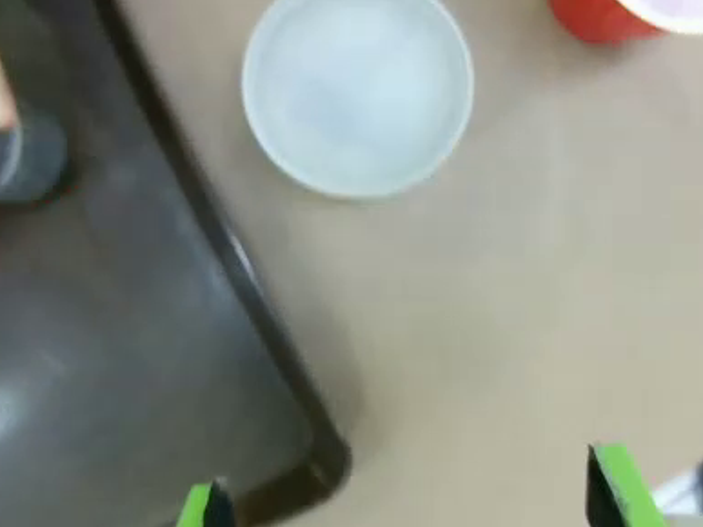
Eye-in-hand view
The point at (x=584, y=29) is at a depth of 34.3 cm.
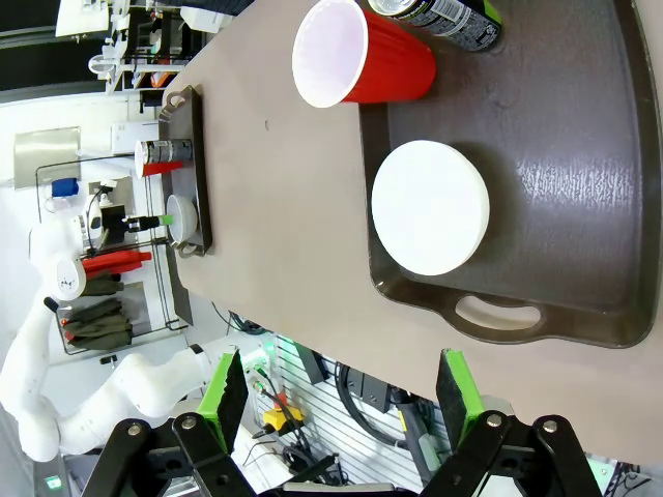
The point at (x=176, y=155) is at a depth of 75.8 cm.
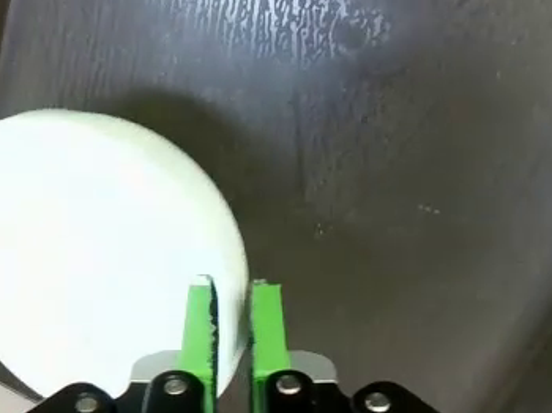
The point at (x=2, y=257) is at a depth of 16.4 cm.
